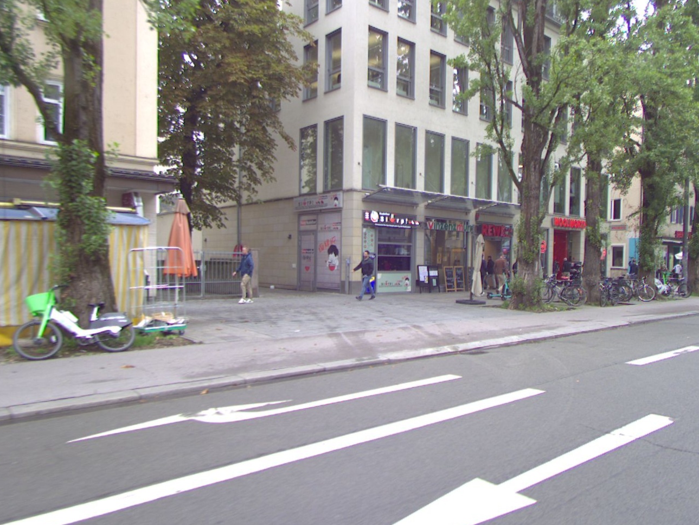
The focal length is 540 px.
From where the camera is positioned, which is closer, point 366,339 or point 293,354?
point 293,354

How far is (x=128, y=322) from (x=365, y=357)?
402cm

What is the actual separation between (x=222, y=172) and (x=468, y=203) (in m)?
11.9

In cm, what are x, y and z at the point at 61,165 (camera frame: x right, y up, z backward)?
(-465, 150, -873)

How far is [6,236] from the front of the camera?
8907 mm

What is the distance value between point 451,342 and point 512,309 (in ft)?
22.8

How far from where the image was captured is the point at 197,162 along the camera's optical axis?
24781mm

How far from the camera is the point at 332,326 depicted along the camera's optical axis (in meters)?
12.0

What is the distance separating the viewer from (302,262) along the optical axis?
81.8 ft

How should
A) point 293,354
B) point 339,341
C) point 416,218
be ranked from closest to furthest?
point 293,354
point 339,341
point 416,218

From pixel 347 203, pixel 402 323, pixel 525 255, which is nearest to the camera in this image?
pixel 402 323

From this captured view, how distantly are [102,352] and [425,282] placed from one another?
17443 millimetres

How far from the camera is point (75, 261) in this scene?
8975 millimetres

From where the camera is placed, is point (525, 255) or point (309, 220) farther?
point (309, 220)

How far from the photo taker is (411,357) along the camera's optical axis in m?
9.32

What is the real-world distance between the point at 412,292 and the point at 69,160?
17.0 meters

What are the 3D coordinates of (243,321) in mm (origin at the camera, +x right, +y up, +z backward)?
(-2430, -1309, -12317)

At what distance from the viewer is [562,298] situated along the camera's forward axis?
66.1 feet

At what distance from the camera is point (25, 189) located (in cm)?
1447

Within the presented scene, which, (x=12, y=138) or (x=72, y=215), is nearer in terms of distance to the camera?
(x=72, y=215)

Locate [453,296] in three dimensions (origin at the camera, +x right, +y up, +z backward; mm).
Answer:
(4333, -1336, -22291)

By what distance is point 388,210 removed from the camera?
75.8ft

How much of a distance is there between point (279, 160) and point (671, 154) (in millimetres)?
17756
